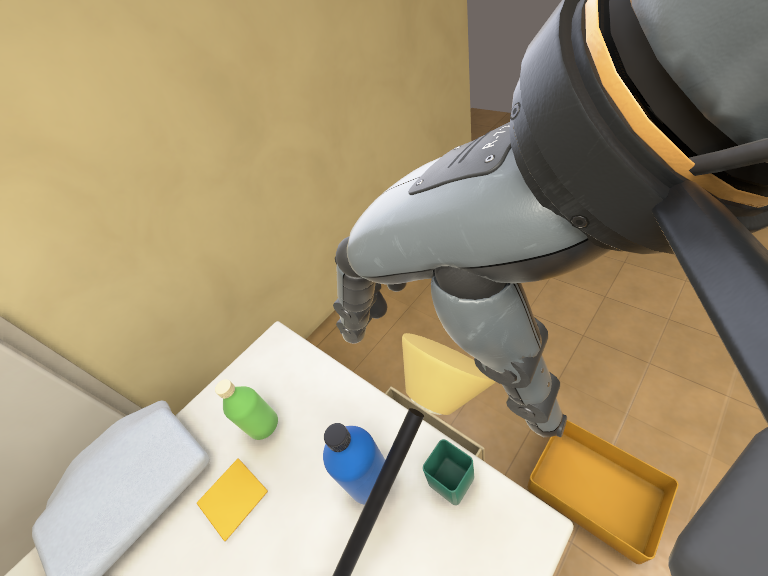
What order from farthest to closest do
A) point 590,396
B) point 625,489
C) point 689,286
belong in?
point 689,286, point 590,396, point 625,489

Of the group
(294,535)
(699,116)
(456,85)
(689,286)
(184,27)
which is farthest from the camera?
(456,85)

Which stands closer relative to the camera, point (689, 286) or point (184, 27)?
point (184, 27)

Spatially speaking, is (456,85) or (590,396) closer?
(590,396)

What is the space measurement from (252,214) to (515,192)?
68.93 inches

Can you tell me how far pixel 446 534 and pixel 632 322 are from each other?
1.673 metres

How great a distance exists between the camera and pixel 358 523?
670 mm

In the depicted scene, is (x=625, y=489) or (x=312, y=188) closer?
(x=625, y=489)

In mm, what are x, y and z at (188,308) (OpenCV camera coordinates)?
(-840, 88, 1637)

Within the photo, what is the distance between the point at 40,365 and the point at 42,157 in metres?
0.666

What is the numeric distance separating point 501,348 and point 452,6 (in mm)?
2671

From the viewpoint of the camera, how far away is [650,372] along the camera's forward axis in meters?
1.770

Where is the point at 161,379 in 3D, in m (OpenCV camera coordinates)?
(-0.972, 0.400, 1.664)

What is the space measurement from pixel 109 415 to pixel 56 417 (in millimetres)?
170

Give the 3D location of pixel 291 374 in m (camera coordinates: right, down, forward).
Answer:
(-0.272, 0.255, 1.120)

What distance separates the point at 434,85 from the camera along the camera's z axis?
7.691 ft

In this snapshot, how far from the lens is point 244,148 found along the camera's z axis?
1562mm

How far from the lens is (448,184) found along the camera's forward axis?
117 mm

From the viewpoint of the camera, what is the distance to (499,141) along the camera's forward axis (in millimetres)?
111

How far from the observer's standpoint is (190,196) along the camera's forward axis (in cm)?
146.7

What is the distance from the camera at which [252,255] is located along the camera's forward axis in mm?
1786

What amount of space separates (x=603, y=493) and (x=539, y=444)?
0.908 ft

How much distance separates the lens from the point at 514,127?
0.294ft
